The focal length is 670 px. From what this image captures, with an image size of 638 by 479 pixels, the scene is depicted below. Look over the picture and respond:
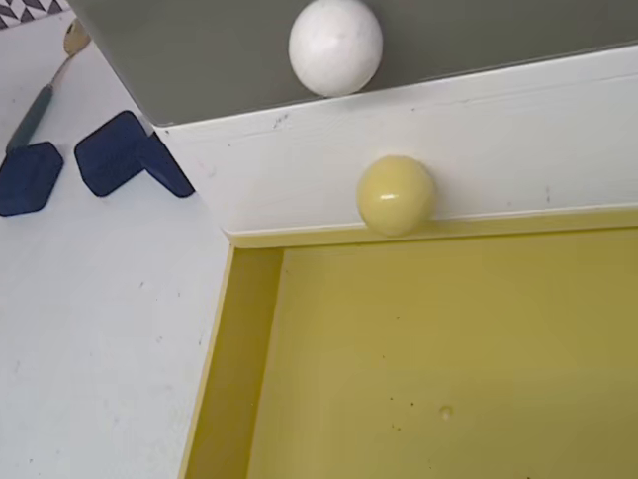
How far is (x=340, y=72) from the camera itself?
0.654 feet

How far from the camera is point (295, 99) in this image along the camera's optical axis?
24.0 cm

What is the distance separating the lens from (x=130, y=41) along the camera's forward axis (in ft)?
0.76

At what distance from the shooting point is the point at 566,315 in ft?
1.07

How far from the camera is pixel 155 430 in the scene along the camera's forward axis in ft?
1.17

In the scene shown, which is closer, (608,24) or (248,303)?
(608,24)

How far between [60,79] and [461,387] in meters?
0.46

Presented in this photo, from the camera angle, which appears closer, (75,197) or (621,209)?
(621,209)

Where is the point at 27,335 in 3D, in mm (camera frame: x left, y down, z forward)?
(194, 61, 422)

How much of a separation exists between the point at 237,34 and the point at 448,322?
0.18 meters

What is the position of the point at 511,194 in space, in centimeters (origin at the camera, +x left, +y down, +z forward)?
(-6.8, -1.7, 26.3)

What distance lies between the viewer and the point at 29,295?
1.458 ft

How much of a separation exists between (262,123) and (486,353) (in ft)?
0.48

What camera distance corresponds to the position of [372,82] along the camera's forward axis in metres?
0.23

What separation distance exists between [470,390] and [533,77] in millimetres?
146

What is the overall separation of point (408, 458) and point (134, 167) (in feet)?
0.89

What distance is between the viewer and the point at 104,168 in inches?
18.62

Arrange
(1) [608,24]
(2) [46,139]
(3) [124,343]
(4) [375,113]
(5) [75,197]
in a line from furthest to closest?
(2) [46,139], (5) [75,197], (3) [124,343], (4) [375,113], (1) [608,24]

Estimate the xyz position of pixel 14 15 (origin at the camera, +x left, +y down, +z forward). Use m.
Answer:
(0.372, -0.257, 0.742)

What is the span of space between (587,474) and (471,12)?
0.18 meters

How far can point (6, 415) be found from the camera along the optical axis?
39.1 cm

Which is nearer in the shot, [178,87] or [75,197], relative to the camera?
[178,87]

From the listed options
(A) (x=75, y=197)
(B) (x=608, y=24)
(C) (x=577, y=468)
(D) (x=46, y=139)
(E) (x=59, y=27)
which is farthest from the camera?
(E) (x=59, y=27)
